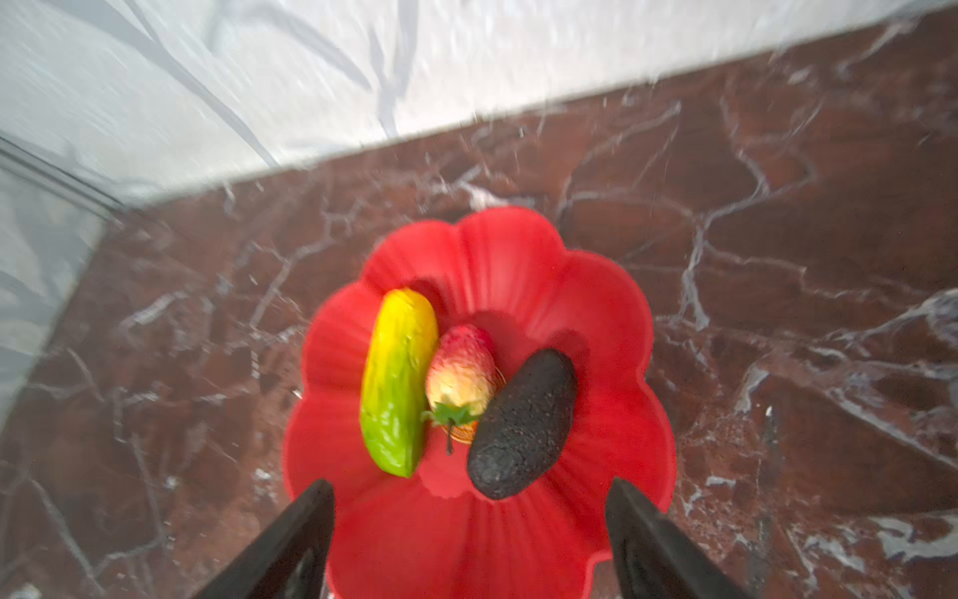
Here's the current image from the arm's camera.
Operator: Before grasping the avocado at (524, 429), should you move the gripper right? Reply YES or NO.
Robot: YES
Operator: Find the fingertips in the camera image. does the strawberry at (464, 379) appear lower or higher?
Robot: The strawberry at (464, 379) is higher in the camera image.
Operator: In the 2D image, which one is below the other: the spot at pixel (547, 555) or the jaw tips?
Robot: In the 2D image, the spot at pixel (547, 555) is below the jaw tips.
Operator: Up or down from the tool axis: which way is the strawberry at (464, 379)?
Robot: Move down.
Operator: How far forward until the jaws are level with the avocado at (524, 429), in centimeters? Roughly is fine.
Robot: It's 8 centimeters.
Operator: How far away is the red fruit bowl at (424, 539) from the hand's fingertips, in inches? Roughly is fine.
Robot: Roughly 6 inches.
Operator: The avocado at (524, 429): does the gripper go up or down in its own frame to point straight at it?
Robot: Move down.
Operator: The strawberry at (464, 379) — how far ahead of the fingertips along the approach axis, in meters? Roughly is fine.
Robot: 0.11 meters forward.
